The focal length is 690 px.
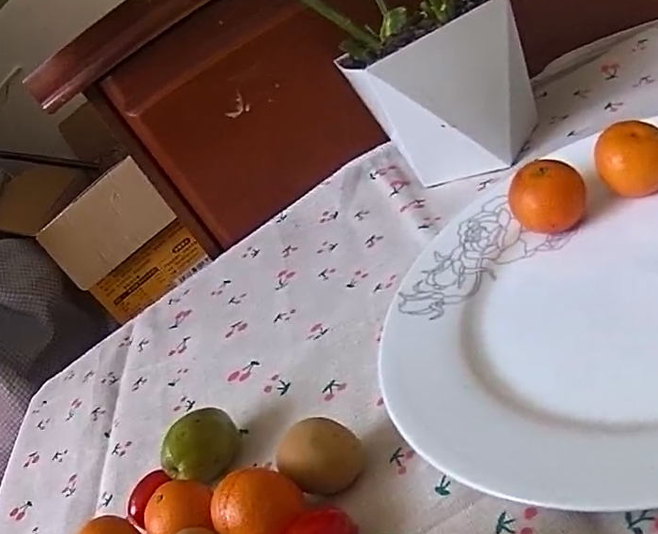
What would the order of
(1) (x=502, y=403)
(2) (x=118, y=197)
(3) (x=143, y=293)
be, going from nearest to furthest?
(1) (x=502, y=403) → (2) (x=118, y=197) → (3) (x=143, y=293)

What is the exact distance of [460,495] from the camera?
19.5 centimetres

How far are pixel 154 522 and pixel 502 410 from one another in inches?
5.04

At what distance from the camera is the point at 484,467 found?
18.1 cm

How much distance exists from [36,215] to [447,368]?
0.515 m

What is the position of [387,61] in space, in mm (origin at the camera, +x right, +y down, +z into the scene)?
(26, -101, 329)

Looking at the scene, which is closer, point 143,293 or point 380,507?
point 380,507

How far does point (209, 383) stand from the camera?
338 millimetres

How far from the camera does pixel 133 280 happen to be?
0.610 meters

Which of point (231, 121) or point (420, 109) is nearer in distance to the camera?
point (420, 109)

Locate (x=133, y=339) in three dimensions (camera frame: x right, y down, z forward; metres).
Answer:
(-0.125, 0.043, 0.435)

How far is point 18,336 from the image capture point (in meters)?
0.562

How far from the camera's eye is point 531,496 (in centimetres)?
16.3

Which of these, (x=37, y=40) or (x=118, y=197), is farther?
(x=37, y=40)

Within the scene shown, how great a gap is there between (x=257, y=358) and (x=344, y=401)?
3.04 inches

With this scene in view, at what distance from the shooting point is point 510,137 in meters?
0.355

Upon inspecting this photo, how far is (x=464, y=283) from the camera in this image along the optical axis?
26.9 centimetres

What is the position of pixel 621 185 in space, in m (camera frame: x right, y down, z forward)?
(0.112, -0.035, 0.256)

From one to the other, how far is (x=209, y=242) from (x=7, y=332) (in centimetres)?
22.2

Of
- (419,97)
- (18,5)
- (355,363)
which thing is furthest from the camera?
(18,5)

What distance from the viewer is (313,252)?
40.1 centimetres

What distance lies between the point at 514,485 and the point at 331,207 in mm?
284

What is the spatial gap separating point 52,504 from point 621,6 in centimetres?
45.5
